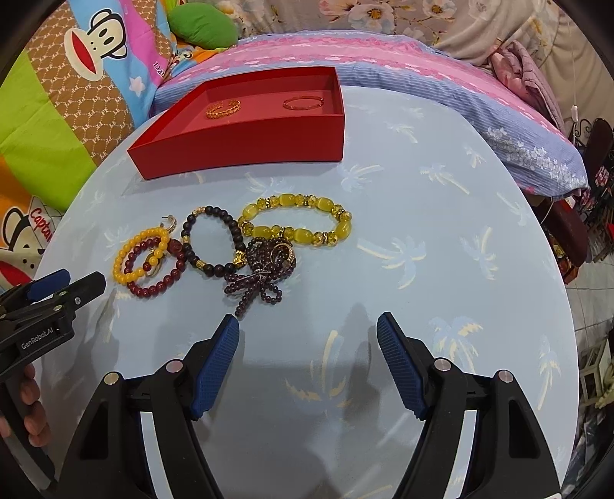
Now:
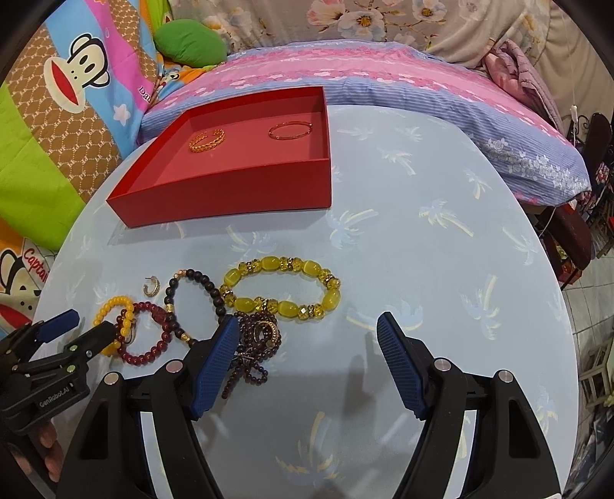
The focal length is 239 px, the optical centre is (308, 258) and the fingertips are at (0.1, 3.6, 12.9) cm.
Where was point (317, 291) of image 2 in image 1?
[330, 224]
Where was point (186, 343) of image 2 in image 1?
[201, 270]
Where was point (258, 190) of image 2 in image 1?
[278, 140]
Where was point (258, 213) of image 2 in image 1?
[273, 164]
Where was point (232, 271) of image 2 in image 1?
[251, 205]
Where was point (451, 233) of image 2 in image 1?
[451, 191]
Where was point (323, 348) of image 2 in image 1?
[336, 273]
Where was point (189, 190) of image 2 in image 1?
[213, 138]
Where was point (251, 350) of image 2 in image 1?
[268, 267]
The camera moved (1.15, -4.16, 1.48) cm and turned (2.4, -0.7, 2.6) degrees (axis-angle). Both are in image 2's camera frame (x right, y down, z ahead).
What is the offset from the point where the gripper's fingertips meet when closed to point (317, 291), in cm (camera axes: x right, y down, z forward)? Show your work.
Match in image 1: (330, 224)
Lens distortion: small
With the camera's turn undone = (330, 224) rotated by (-2.4, 0.7, -2.6) degrees = (331, 233)
Disparity in y = 233 - 291 = -58 px
Pixels from centre = 233 - 258 = -25 px
Depth = (focal length * move down - pixels from centre * move ahead) / disparity = (239 * (-4.16) - (-25) * 1.48) / (-58) = (-994.24 - (-37)) / (-58) = -957.24 / (-58) = 16.5 cm
Right of the camera = (x - centre x) * depth / focal length = (317 - 308) * 16.5 / 239 = 0.6 cm
Down from the camera = (y - centre y) * depth / focal length = (291 - 258) * 16.5 / 239 = 2.3 cm
From the fingertips = (right, down, depth) - fingertips = (0.6, 2.3, 16.5) - (0.1, 3.6, 12.9) = (0.5, -1.3, 3.6) cm
Between the fingers? no
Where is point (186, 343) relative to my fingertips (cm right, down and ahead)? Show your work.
Match in image 1: (201, 270)
Lens distortion: too large to triangulate
Estimated depth: about 14.7 cm
Right of the camera: about -8.7 cm
Down from the camera: about 6.1 cm
From the fingertips = (right, down, depth) - fingertips = (-8.7, 6.1, 14.7) - (0.1, 3.6, 12.9) = (-8.8, 2.5, 1.8) cm
Between the fingers? no
